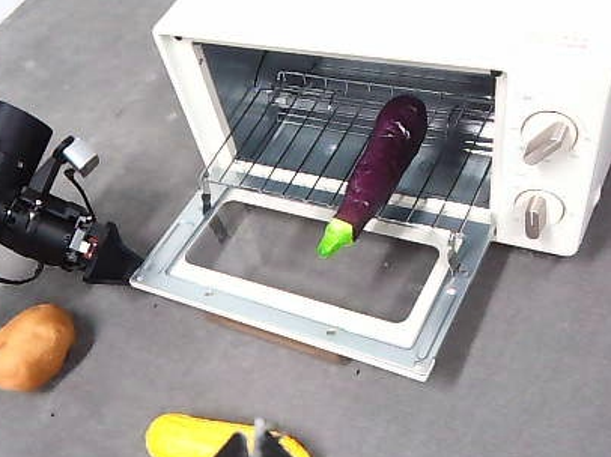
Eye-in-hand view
**the dark purple eggplant, width**
approx. 1.5 inches

**How big is the dark purple eggplant along its longest side?**
approx. 5.6 inches

**Guess how far the open oven is from the lens.**
approx. 17.4 inches

**Guess how far the dark purple eggplant is from the lens.**
approx. 21.5 inches

**Give me the direct distance from the dark purple eggplant at x=381, y=163 to the open oven at x=574, y=36.**
approx. 6.2 inches

